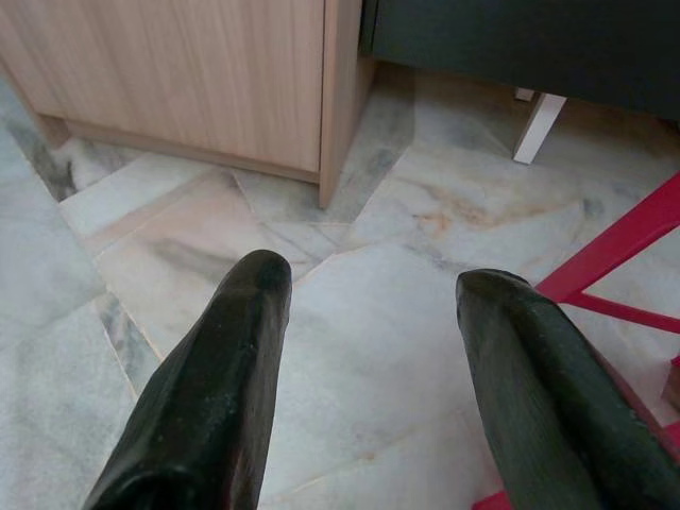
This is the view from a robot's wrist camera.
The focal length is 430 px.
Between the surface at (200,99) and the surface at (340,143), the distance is 25 cm.
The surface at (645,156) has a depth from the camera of 97 cm.
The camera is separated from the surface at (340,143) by 79 cm.
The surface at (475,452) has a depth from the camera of 59 cm.
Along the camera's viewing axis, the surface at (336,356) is 66 cm out.
